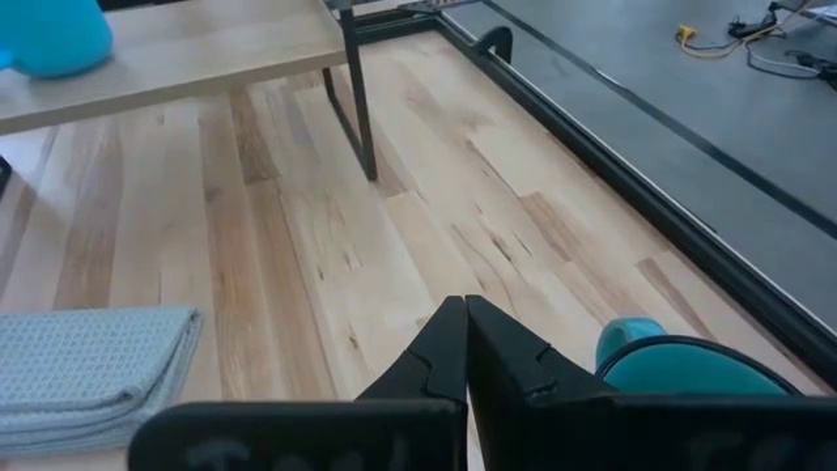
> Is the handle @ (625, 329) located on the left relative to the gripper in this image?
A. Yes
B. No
B
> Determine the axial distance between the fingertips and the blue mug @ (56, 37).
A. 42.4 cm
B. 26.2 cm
B
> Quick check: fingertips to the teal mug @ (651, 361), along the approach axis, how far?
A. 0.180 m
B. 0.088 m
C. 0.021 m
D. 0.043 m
B
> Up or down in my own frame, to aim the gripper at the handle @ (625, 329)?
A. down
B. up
A
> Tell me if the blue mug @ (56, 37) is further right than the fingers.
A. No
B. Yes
A
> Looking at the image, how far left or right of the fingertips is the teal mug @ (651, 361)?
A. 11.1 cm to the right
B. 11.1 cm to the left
A
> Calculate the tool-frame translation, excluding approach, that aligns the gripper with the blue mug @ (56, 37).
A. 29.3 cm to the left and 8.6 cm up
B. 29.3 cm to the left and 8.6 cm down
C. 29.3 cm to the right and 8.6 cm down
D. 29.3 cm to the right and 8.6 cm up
A
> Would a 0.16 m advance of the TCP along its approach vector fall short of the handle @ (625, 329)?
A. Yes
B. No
B
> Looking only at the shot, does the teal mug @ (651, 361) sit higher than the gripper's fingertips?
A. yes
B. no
B
